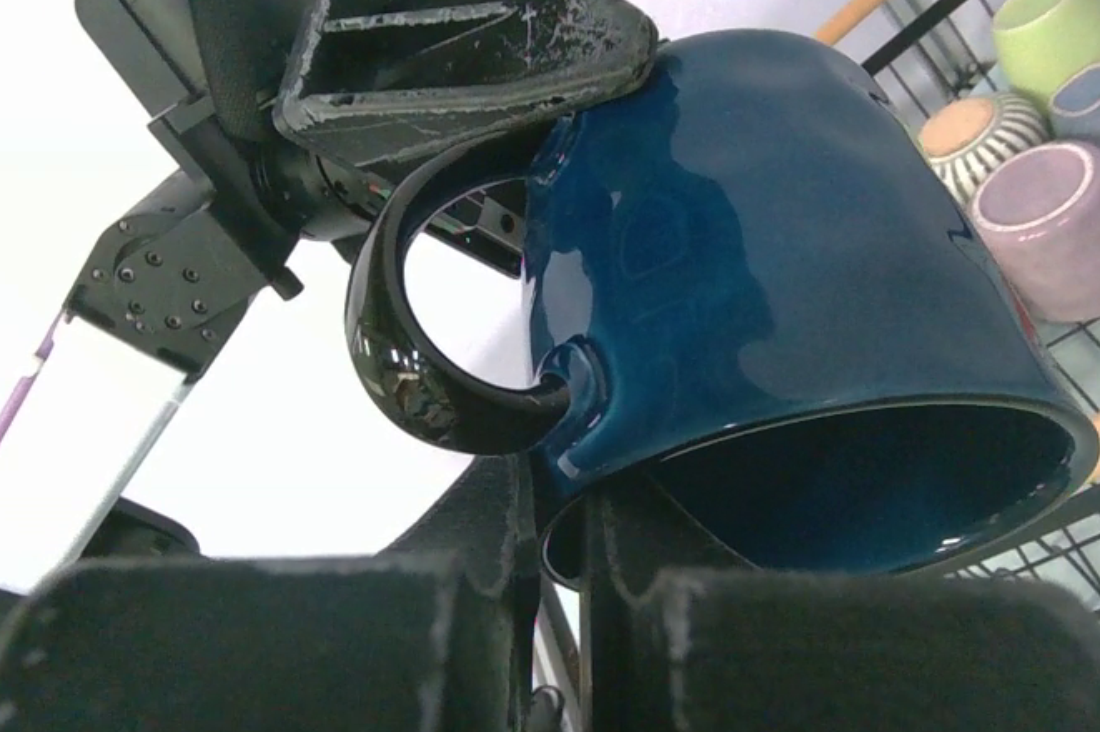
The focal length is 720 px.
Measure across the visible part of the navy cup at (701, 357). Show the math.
True size ≈ 8.1 cm
Edge pixels: (538, 456), (957, 204)
Apparent size = √((957 - 538)² + (456 - 204)²) = 489 px
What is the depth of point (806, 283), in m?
0.102
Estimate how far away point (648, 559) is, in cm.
7.4
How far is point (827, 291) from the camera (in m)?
0.101
